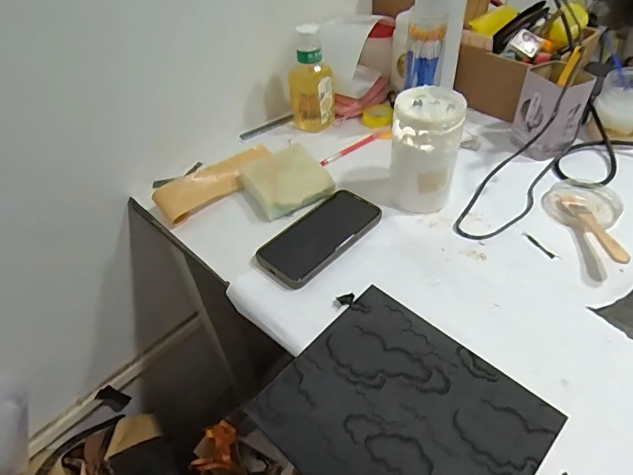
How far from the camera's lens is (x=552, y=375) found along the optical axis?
0.418 m

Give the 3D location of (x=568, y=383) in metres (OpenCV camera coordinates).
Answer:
(0.236, 0.136, 0.412)

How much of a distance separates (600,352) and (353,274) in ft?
0.853

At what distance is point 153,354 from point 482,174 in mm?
672

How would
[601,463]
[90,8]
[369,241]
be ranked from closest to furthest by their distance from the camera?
[601,463]
[90,8]
[369,241]

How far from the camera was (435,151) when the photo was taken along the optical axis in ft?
1.701

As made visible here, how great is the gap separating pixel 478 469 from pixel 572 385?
0.126 metres

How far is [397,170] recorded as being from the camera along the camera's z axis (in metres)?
0.571

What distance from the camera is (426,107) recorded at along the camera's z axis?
566 mm

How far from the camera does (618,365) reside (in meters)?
0.422

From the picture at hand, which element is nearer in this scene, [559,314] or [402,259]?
[559,314]

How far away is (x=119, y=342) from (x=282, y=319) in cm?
44.2

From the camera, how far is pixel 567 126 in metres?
0.612

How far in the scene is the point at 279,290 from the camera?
511 mm

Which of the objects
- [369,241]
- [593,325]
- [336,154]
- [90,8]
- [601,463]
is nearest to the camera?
[601,463]

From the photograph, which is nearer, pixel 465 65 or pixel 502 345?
pixel 502 345

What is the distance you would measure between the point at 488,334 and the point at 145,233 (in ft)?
1.747

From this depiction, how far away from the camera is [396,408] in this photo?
409mm

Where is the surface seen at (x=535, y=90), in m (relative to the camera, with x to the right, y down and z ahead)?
(0.305, -0.206, 0.615)

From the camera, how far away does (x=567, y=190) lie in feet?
1.930

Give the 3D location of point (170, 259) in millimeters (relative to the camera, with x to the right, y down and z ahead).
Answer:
(-259, 38, 783)

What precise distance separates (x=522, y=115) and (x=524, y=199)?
14.1cm

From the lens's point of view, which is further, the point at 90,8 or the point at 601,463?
the point at 90,8
